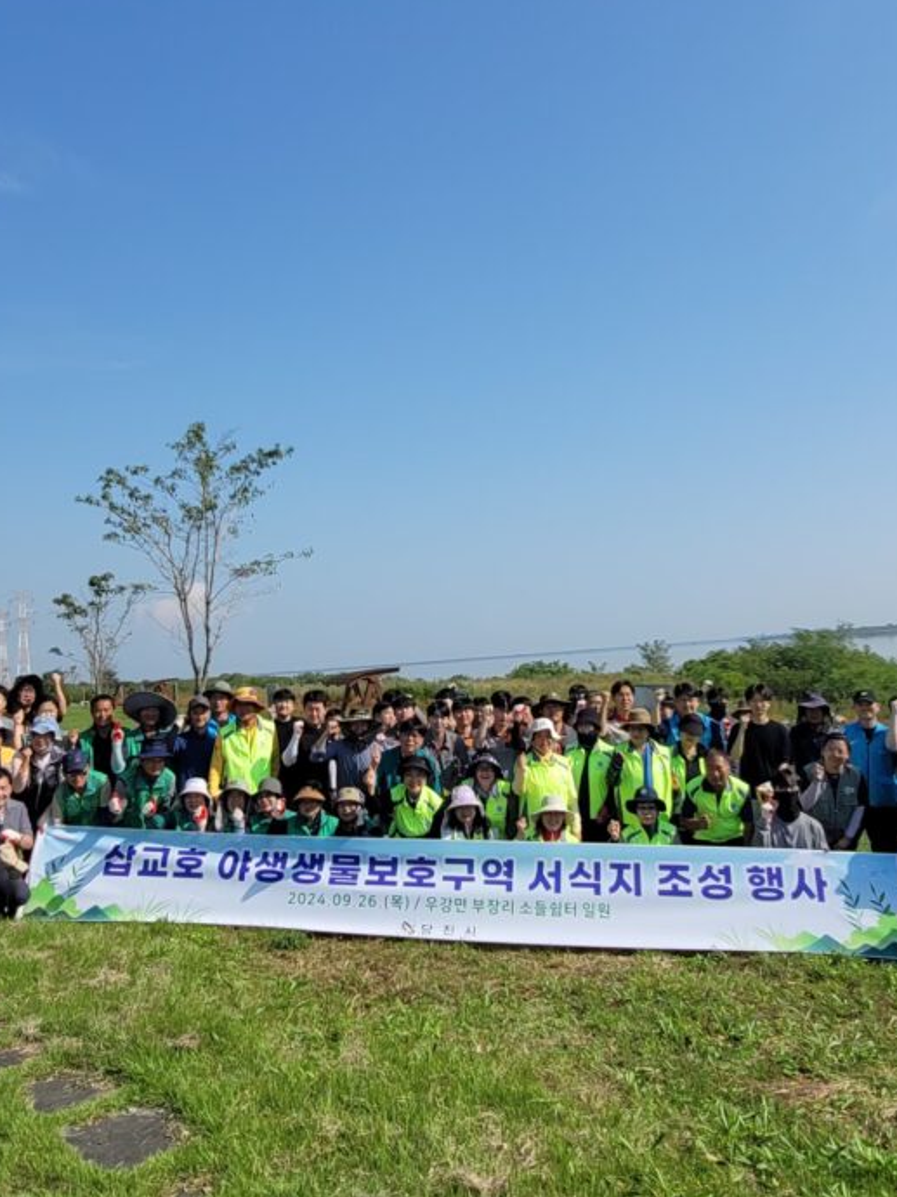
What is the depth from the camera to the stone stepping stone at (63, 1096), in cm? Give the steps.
Edges: (30, 1104), (101, 1083)
Physical size parallel to the image plane ≈ 34.3 cm
Apparent size = sqrt((101 - 30)^2 + (1104 - 1083)^2) = 74 px
Focal length ≈ 940 px
Distance = focal length * physical size / apparent size = 940 * 34.3 / 74 = 435.7 cm
